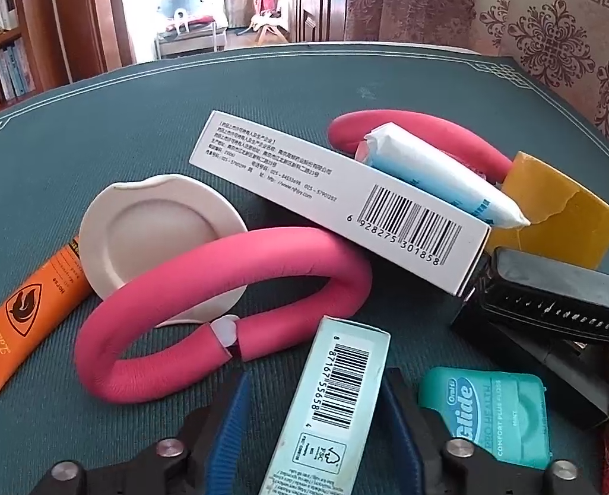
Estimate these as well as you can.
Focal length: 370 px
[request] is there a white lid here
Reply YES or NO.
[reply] YES
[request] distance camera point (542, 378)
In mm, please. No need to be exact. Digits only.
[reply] 113
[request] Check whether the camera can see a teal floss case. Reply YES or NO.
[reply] YES
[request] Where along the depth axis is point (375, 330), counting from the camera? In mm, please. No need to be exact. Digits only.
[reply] 113
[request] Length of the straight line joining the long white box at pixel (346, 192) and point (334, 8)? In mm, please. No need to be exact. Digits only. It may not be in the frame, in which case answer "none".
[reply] 647
